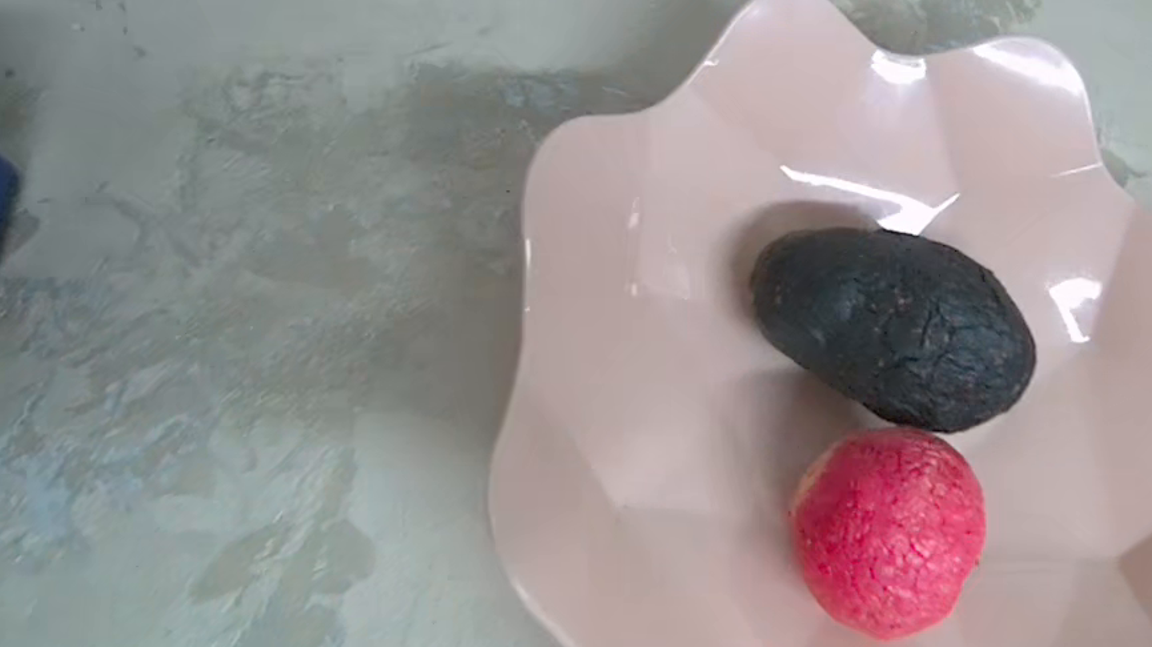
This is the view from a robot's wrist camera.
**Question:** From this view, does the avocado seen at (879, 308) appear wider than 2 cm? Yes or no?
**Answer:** yes

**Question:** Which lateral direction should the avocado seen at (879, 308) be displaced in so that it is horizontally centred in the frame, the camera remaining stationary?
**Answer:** left

